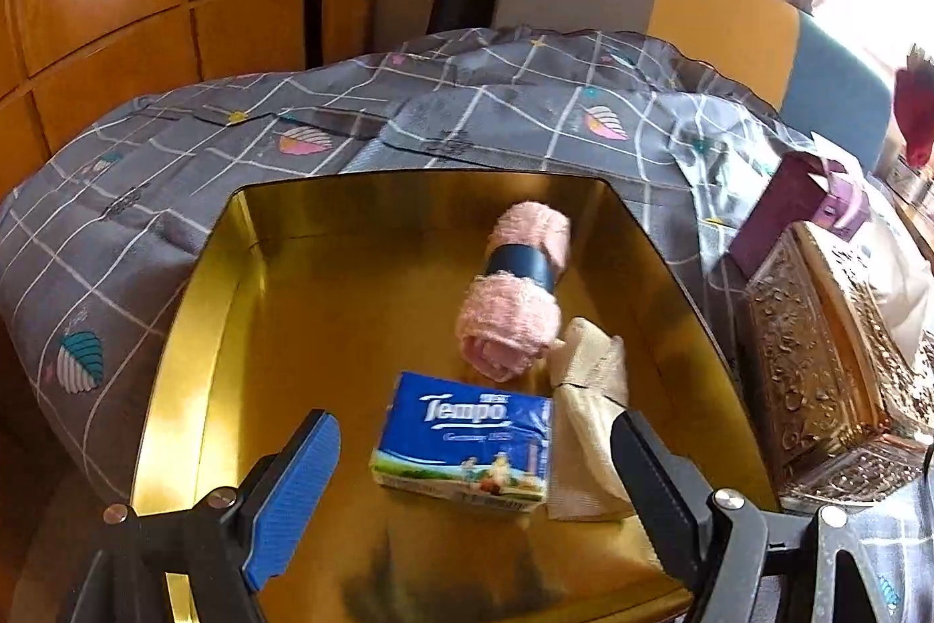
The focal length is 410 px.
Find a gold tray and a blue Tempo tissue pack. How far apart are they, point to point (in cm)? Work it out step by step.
Gold tray: at (325, 287), depth ≈ 26.6 cm
Blue Tempo tissue pack: at (455, 440), depth ≈ 16.8 cm
Difference in the image plane ≈ 11.6 cm
Depth difference = 26.6 - 16.8 = 9.8 cm
Distance = sqrt(difference in the image plane^2 + depth difference^2) = sqrt(11.6^2 + 9.8^2) = 15.2 cm
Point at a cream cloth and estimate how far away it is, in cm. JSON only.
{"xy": [588, 380], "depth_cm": 20.3}
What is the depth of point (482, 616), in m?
0.14
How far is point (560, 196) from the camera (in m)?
0.30
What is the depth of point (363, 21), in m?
1.09
